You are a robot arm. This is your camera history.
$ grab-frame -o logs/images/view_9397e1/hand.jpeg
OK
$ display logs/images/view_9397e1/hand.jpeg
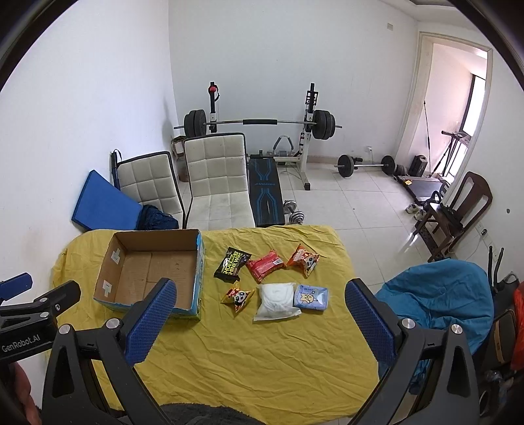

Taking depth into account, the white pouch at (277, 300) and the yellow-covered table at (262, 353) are 15.9 cm apart.
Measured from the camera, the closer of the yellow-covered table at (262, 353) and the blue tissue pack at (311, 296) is the yellow-covered table.
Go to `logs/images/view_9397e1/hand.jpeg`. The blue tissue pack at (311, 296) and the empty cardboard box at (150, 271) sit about 53.7 cm from each other.
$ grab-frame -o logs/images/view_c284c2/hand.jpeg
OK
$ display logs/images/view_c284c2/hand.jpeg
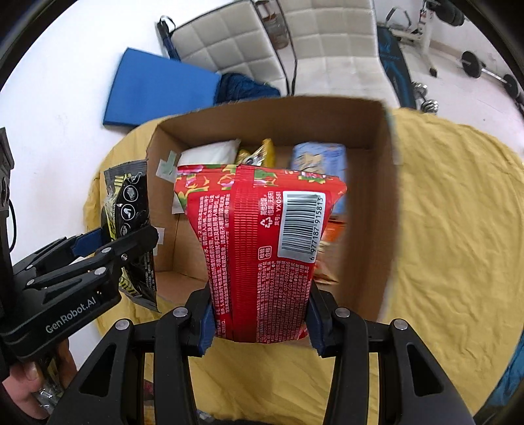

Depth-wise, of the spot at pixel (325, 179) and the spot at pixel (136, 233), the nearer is the spot at pixel (325, 179).
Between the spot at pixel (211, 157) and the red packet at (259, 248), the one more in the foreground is the red packet at (259, 248).
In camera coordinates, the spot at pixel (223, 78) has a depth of 69.5 cm.
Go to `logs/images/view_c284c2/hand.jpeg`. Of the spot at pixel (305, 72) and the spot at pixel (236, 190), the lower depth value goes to the spot at pixel (236, 190).
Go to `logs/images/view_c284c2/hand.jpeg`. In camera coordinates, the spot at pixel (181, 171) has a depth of 9.2 cm.
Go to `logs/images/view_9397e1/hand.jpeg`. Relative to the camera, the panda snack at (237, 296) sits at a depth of 54.1 cm.
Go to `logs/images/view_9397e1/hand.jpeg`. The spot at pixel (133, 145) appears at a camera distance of 123.9 cm.
